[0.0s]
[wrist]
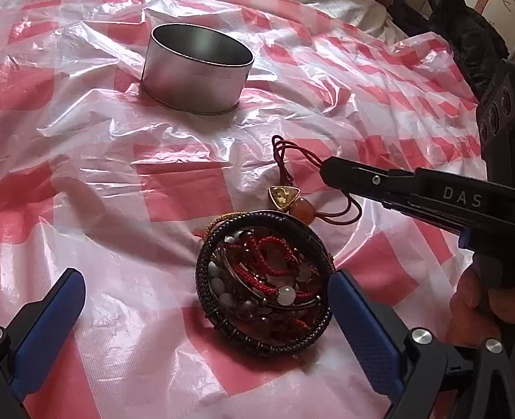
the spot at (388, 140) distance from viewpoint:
33.3 cm
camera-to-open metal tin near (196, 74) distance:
21.7 cm
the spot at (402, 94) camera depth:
48.9 cm
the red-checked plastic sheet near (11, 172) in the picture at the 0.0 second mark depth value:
13.9 cm
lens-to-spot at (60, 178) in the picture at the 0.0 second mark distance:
14.3 cm
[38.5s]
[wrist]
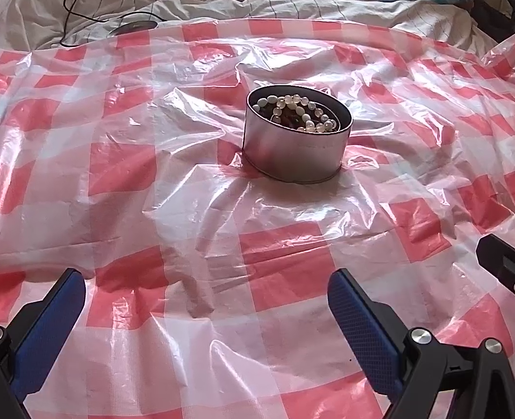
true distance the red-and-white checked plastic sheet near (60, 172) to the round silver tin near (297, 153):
19.2 cm
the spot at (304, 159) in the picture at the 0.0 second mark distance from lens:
24.0 cm
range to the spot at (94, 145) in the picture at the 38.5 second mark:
22.3 cm
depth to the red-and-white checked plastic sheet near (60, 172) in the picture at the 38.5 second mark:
20.1 cm
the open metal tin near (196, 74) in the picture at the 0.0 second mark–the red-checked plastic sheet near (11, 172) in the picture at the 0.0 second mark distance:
15.6 cm
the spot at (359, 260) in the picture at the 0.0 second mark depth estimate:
20.8 cm
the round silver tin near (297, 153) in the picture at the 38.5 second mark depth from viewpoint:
23.6 cm
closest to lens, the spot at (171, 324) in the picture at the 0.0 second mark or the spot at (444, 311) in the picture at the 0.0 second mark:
the spot at (171, 324) in the picture at the 0.0 second mark
